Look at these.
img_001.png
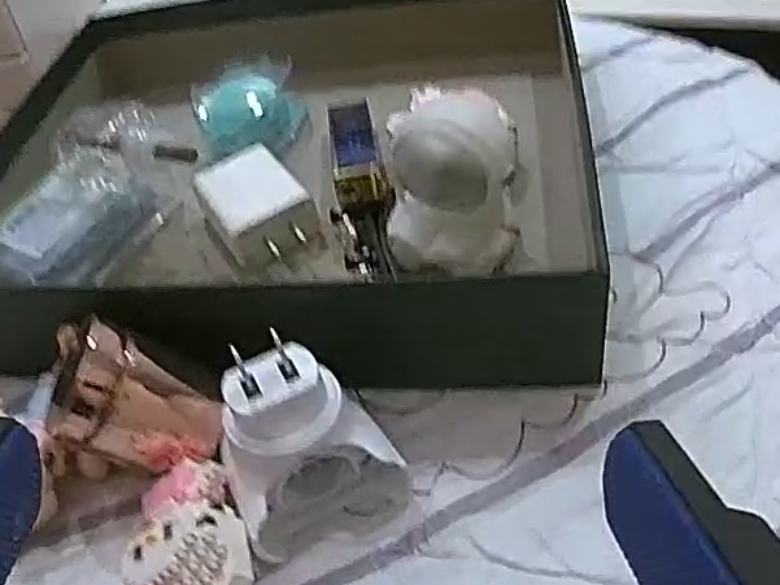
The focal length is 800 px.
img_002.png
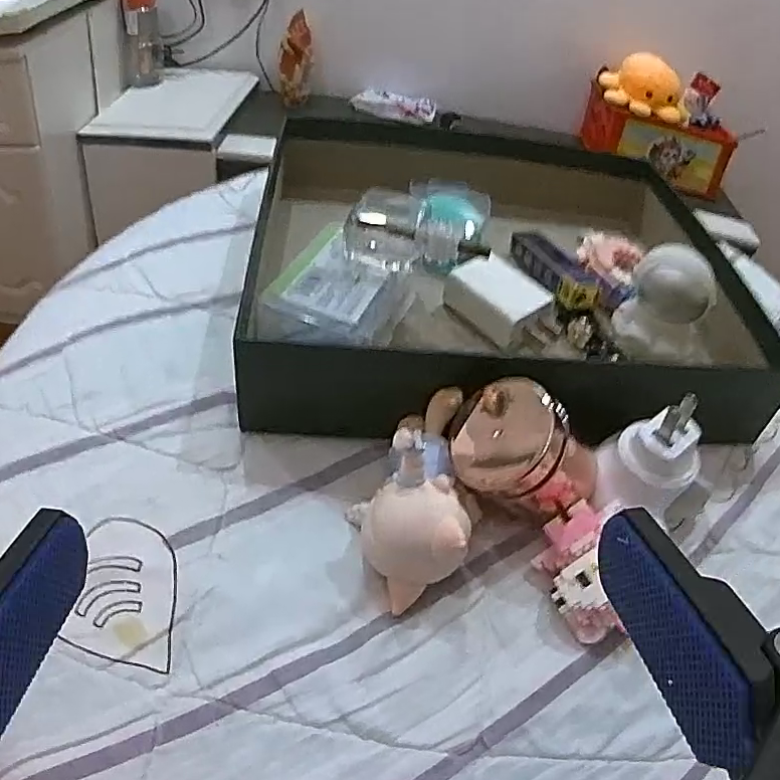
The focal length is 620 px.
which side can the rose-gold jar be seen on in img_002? Right.
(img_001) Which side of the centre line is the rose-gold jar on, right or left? Left.
